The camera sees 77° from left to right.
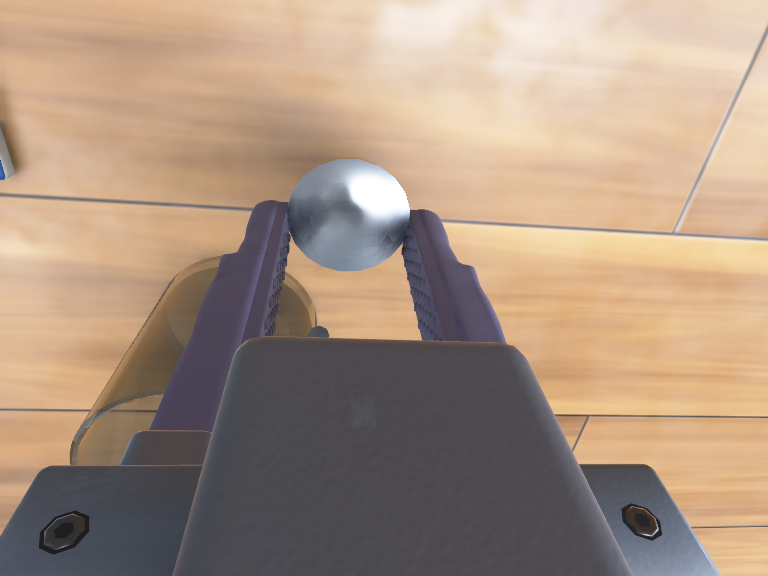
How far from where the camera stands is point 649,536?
5.9cm

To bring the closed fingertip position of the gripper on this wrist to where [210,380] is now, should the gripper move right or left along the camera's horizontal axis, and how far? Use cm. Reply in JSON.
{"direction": "left", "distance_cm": 1.9}

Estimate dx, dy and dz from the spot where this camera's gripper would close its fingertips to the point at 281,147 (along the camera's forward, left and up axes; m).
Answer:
(0.054, 0.034, 0.043)

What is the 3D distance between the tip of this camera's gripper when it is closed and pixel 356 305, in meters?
0.109

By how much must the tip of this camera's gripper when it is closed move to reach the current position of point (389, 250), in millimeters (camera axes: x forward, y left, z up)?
(-3, -14, -8)

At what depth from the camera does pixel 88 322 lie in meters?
0.264

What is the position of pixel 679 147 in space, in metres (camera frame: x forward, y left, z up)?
(0.236, -0.144, 0.068)

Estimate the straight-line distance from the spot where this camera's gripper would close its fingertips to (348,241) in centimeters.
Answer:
1.1

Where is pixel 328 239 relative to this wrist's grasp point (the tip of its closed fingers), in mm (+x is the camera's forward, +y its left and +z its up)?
(-10, 5, -5)

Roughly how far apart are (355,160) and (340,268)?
3.8cm

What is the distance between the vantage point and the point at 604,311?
0.288 metres

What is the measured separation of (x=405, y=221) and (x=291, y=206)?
3.7 cm

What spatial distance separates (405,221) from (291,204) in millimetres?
37

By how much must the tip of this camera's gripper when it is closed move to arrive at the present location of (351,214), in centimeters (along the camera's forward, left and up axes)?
(-1.4, -0.2, 0.2)

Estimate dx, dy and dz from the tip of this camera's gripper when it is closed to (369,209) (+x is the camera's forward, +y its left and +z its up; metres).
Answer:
(-0.015, -0.008, 0.004)

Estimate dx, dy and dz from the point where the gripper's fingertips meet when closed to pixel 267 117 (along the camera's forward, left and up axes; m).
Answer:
(0.047, 0.039, 0.054)

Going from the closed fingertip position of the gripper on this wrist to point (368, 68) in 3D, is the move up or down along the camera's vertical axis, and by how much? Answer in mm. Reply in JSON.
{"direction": "up", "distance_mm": 73}

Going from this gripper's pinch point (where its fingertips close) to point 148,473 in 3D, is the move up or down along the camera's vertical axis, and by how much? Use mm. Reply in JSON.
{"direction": "down", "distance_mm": 43}

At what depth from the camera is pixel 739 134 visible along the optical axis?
0.772 ft

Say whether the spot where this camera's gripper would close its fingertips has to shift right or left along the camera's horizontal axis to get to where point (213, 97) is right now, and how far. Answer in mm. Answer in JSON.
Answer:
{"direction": "left", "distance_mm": 60}
